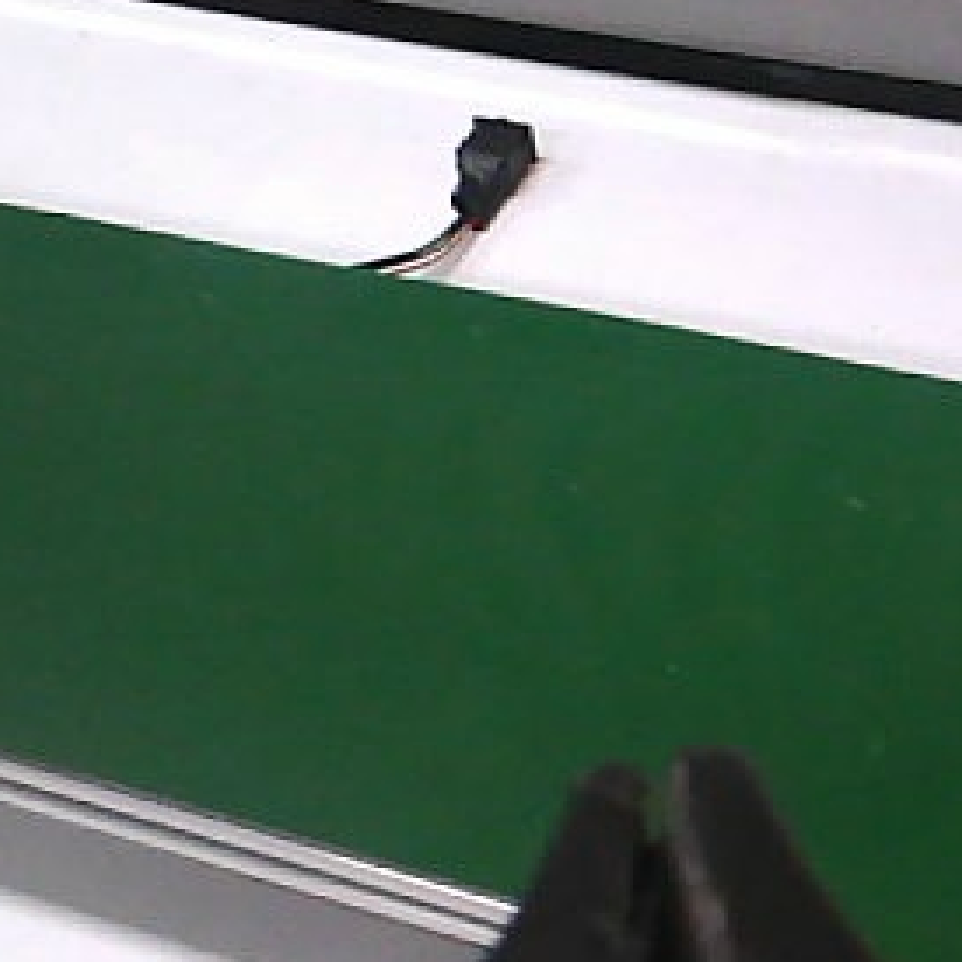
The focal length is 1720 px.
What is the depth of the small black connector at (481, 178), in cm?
59.0
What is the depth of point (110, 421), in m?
0.409
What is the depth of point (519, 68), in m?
0.603
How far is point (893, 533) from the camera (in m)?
0.364
